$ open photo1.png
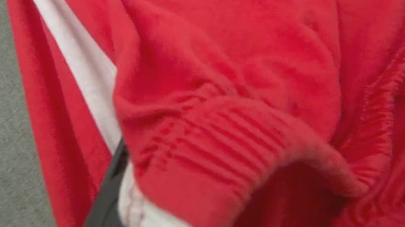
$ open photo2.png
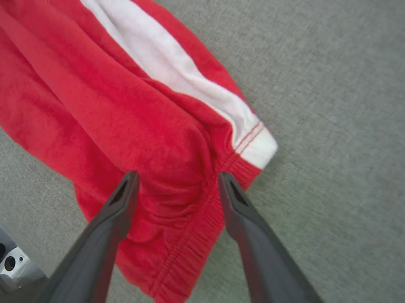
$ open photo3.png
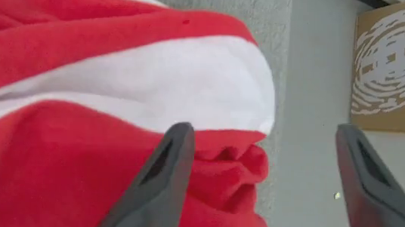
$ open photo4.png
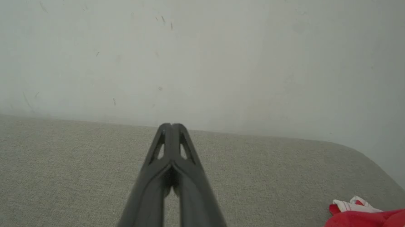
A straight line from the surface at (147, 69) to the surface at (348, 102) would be 18 inches long.
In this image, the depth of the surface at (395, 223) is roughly 10 inches.
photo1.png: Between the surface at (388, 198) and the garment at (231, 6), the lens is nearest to the surface at (388, 198).
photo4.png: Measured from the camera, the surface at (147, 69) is 20 inches away.
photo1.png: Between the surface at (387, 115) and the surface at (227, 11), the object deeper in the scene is the surface at (227, 11).
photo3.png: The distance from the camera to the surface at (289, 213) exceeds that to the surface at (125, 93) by 19 inches.
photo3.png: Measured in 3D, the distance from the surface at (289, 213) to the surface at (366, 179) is 23 inches.
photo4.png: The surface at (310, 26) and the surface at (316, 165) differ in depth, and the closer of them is the surface at (316, 165).
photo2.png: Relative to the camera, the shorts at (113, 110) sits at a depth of 5 inches.
